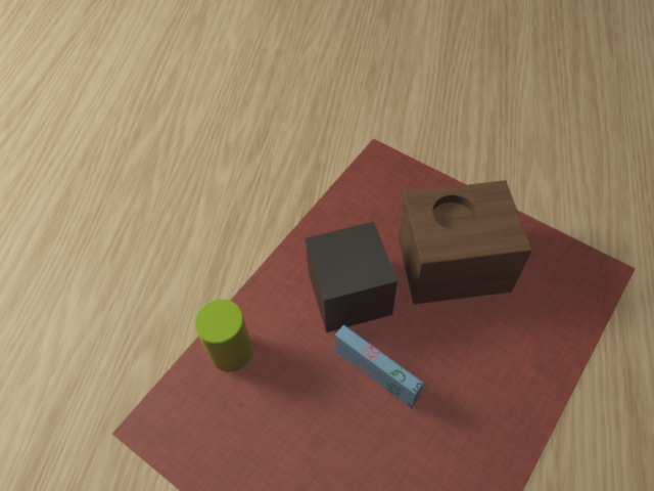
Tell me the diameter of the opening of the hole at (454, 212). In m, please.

0.027

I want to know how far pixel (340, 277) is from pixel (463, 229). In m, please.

0.080

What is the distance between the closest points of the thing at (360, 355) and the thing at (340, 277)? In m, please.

0.010

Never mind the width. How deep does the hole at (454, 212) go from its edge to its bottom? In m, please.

0.008

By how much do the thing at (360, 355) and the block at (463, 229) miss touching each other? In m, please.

0.050

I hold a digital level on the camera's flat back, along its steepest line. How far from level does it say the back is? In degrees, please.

33

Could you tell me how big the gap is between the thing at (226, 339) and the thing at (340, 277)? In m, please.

0.048

